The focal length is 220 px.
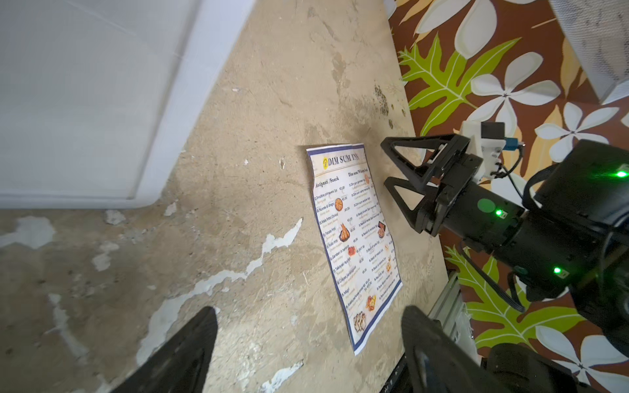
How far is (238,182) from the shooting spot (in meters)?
0.174

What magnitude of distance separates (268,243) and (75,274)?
0.357ft

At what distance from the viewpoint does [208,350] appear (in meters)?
0.088

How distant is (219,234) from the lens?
155 millimetres

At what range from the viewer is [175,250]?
13.5 cm

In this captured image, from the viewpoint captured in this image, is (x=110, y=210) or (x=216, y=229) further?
(x=216, y=229)

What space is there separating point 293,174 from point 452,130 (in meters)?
0.497

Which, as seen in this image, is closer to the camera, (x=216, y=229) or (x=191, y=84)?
(x=191, y=84)

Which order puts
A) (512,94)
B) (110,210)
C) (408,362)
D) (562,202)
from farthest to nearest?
(512,94) → (562,202) → (110,210) → (408,362)

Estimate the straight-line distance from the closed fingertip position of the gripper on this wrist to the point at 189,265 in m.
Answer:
0.090

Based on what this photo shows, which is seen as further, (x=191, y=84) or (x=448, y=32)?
(x=448, y=32)

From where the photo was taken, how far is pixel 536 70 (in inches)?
16.92

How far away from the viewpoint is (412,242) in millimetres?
392

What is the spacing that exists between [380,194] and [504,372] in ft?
0.764

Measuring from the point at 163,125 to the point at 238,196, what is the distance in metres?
0.092

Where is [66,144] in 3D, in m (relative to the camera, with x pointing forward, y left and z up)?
(0.075, 0.084, 0.016)

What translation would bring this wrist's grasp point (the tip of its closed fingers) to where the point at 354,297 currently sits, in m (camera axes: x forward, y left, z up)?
(0.151, -0.046, -0.058)

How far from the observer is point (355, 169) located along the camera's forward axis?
11.79 inches

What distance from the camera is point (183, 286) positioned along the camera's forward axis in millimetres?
134

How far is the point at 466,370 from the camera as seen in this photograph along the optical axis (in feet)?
0.204

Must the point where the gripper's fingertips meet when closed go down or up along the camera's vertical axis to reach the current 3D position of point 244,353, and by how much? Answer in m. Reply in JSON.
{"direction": "down", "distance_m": 0.053}

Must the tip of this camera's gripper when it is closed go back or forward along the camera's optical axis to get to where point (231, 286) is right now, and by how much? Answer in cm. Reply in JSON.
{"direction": "forward", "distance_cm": 5.9}

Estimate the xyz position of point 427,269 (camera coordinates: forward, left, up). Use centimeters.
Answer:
(42.4, -22.1, -13.5)

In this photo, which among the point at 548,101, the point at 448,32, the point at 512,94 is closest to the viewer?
the point at 548,101

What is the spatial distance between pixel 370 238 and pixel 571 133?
44.3 centimetres

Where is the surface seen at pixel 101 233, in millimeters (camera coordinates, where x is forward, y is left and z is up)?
(113, 109, -19)

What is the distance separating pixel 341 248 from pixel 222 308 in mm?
137
